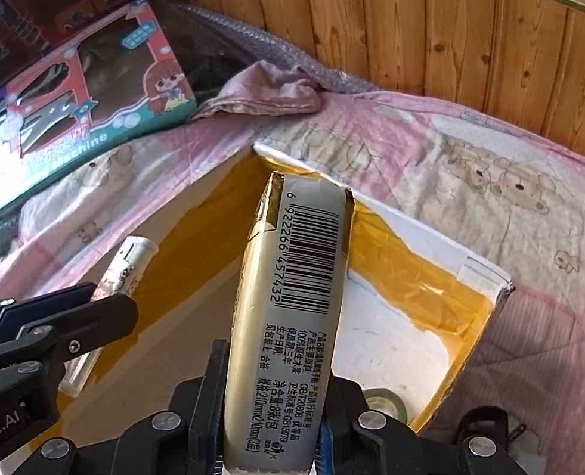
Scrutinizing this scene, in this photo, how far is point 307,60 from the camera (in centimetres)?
54.5

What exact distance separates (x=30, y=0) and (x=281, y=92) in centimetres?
52.3

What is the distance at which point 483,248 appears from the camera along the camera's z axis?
341mm

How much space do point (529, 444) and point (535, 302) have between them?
0.14 metres

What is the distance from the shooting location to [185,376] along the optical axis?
0.970 feet

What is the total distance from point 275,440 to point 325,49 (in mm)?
580

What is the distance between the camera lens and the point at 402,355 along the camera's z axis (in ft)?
0.94

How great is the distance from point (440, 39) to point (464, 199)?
0.735 ft

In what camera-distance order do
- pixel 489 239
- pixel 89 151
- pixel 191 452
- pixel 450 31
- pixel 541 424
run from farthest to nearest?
1. pixel 89 151
2. pixel 450 31
3. pixel 489 239
4. pixel 541 424
5. pixel 191 452

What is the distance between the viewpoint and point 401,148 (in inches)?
17.72

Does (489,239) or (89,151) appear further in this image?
(89,151)

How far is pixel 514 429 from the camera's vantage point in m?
0.23

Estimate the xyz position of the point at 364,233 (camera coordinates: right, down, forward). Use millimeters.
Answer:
(53, -3, 272)

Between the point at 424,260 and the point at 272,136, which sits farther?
the point at 272,136

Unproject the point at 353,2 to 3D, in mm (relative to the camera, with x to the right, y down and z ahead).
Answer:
(92, -334, 442)

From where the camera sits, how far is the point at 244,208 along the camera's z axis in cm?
32.6

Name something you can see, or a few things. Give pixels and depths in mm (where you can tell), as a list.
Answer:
- lighter [129, 266]: 155 mm
- gold tissue pack [293, 314]: 82 mm
- white charger [530, 465]
- box [483, 272]: 199 mm

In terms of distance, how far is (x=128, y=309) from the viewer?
0.461ft
